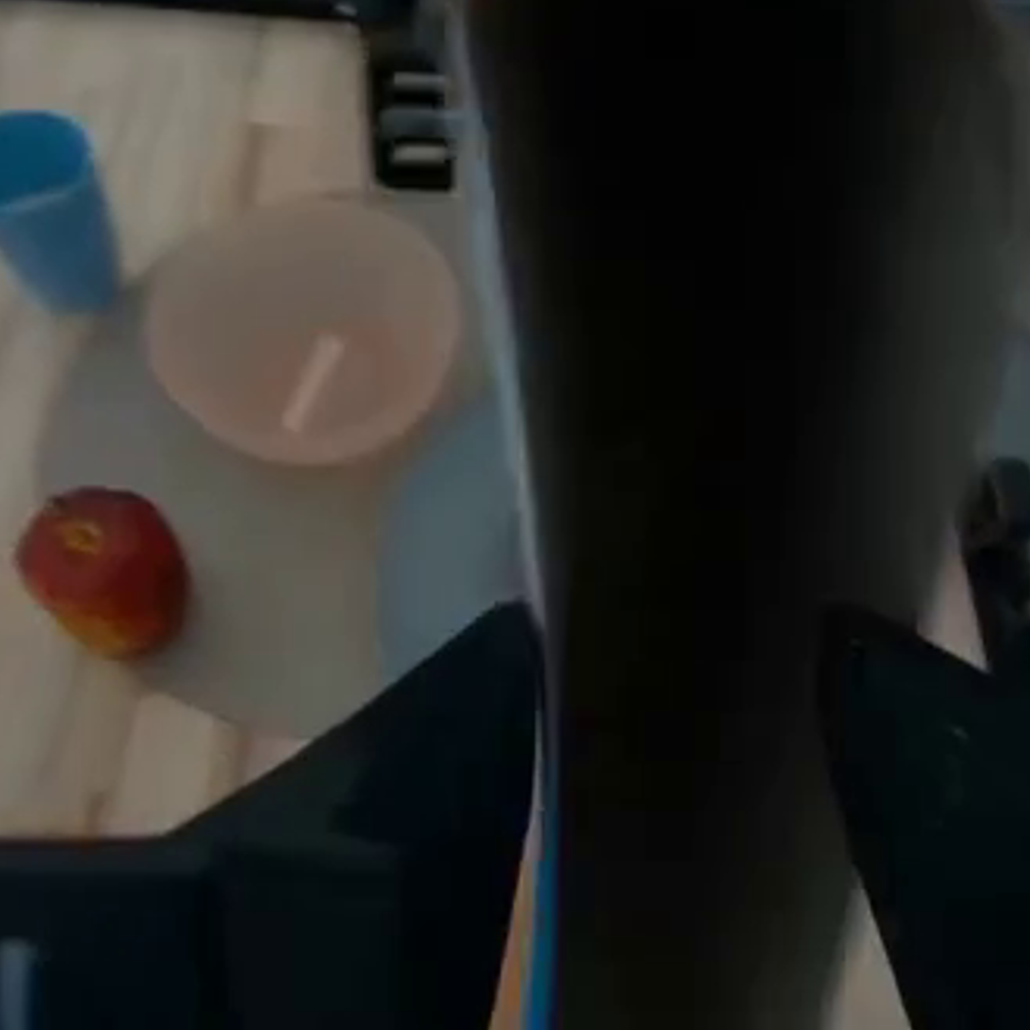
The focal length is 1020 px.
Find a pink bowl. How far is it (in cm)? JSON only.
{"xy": [305, 305], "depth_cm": 63.4}
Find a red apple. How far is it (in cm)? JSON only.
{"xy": [104, 571], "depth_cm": 47.6}
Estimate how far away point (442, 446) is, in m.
0.614
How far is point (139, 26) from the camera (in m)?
0.768
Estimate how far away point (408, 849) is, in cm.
6.0
